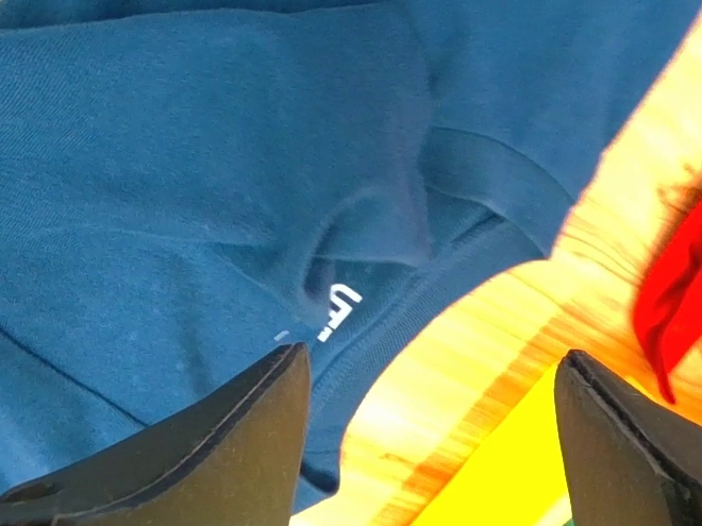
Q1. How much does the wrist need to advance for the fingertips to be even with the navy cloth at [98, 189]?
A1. 62 millimetres

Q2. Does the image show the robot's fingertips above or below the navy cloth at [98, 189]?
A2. below

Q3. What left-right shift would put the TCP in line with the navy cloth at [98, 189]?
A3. left: 95 millimetres

